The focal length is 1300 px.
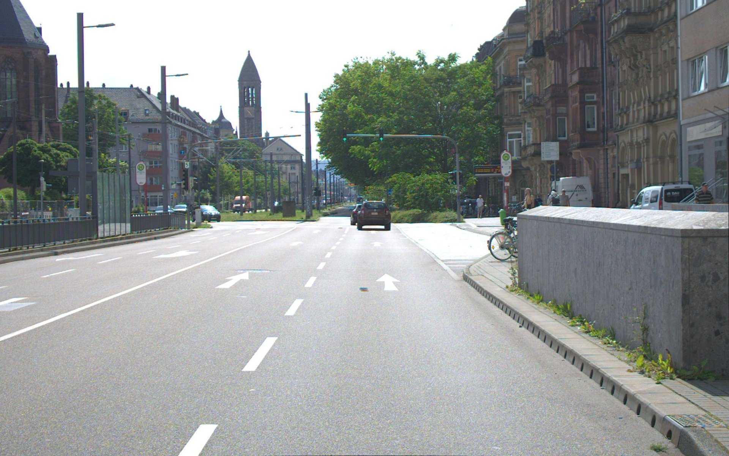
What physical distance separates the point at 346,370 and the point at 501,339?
3370mm

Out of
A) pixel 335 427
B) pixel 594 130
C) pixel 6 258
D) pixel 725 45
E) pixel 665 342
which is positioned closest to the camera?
pixel 335 427

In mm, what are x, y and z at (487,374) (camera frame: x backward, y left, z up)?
(-11864, -1146, -1372)

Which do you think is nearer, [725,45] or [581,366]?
[581,366]

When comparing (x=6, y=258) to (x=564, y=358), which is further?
(x=6, y=258)

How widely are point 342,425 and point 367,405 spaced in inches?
37.7

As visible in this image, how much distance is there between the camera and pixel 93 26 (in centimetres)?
5032

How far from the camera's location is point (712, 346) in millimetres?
10487

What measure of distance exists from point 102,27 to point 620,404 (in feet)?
141

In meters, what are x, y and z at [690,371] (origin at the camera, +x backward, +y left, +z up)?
(-10.54, -2.66, -1.19)

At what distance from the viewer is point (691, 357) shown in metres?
10.5

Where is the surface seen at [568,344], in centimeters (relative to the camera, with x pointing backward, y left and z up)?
(-1356, -215, -125)

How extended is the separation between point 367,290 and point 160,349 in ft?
31.4

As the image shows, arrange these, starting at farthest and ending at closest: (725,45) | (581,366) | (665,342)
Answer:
(725,45)
(581,366)
(665,342)

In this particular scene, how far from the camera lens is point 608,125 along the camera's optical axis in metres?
73.8

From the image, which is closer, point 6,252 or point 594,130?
point 6,252

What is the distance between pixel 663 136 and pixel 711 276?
51.5 m

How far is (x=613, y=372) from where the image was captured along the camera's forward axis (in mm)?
11133

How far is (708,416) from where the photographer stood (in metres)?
8.85

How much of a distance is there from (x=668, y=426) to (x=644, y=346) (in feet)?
11.8

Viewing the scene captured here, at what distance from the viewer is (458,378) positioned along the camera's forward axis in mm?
11729

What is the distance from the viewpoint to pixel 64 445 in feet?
26.8

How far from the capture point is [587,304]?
1573cm
